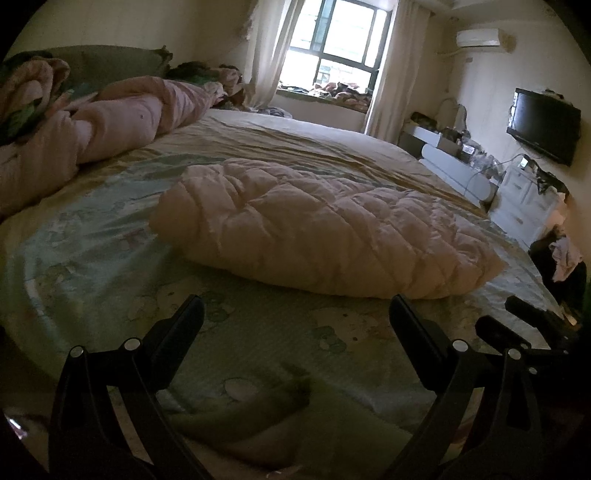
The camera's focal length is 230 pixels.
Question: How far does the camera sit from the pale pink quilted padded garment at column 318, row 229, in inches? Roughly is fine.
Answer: 10 in

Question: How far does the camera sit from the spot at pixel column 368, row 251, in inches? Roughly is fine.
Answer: 10 in

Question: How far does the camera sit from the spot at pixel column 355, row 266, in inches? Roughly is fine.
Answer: 10 in

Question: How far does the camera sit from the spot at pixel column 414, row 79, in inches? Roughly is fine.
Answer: 83 in

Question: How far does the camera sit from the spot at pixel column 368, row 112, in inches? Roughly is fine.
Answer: 98 in

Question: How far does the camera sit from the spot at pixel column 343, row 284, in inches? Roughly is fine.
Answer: 11 in

